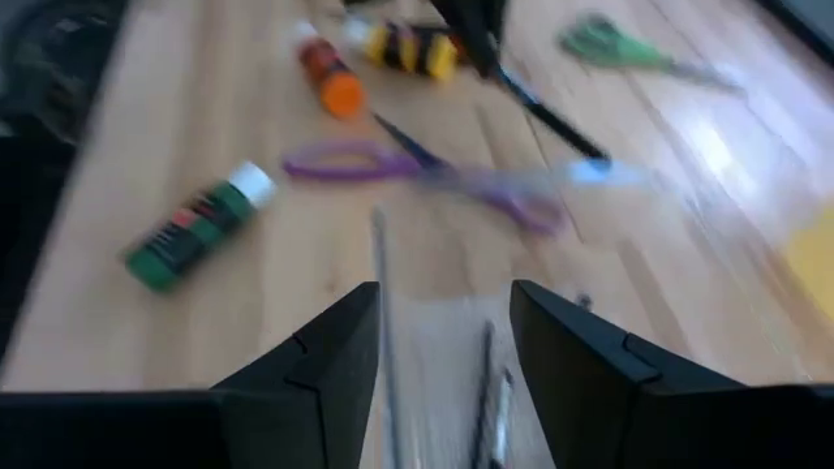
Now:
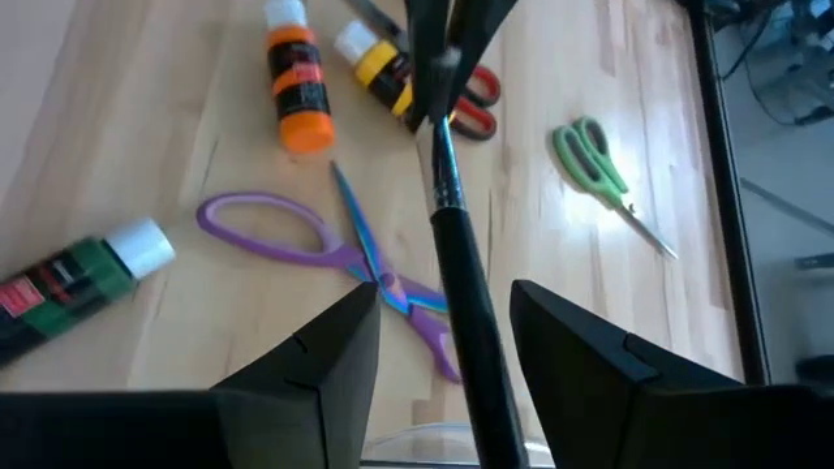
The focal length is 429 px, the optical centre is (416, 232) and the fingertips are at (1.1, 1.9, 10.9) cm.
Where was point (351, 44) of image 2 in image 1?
[354, 34]
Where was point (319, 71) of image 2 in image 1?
[335, 51]
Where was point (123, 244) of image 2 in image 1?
[239, 181]
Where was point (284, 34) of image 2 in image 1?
[306, 42]
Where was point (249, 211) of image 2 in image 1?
[319, 156]
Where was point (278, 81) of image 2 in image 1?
[310, 69]
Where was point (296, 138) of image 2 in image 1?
[334, 96]
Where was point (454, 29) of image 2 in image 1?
out of view
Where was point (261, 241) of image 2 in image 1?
[335, 171]
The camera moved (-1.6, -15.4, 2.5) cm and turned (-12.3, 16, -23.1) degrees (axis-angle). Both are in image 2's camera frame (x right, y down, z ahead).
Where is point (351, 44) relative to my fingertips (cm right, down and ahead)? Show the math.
In image 1: (354, 34)
Lens distortion: small
Corrected for the turn = (354, 34) rotated by (12.3, -16, 23.1) degrees = (333, -145)
Shift in y = -145 - 44 = -189 px
Pixels from centre = -145 - 232 = -377 px
Depth = (focal length * move down - pixels from centre * move ahead) / shift = (429 * (-15.4) - (-377) * 2.5) / (-189) = (-6606.6 - (-942.5)) / (-189) = -5664.1 / (-189) = 30.0 cm
Right of the camera = (x - centre x) * depth / focal length = (351 - 416) * 30.0 / 429 = -4.5 cm
Down from the camera = (y - centre y) * depth / focal length = (44 - 232) * 30.0 / 429 = -13.1 cm
From the fingertips = (right, down, depth) - fingertips = (-4.5, -13.1, 30.0) - (1.1, 1.9, 10.9) = (-5.6, -15.0, 19.1) cm
Would the fingertips close on that exact spot? no
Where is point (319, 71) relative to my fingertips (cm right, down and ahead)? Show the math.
In image 1: (335, 51)
Lens distortion: small
Corrected for the turn = (335, 51) rotated by (12.3, -16, 23.1) degrees = (303, -138)
Shift in y = -138 - 71 = -209 px
Pixels from centre = -138 - 232 = -370 px
Depth = (focal length * move down - pixels from centre * move ahead) / shift = (429 * (-15.4) - (-370) * 2.5) / (-209) = (-6606.6 - (-925)) / (-209) = -5681.6 / (-209) = 27.2 cm
Right of the camera = (x - centre x) * depth / focal length = (319 - 416) * 27.2 / 429 = -6.2 cm
Down from the camera = (y - centre y) * depth / focal length = (71 - 232) * 27.2 / 429 = -10.2 cm
From the fingertips = (right, down, depth) - fingertips = (-6.2, -10.2, 27.2) - (1.1, 1.9, 10.9) = (-7.3, -12.1, 16.3) cm
Would the fingertips close on that exact spot? no
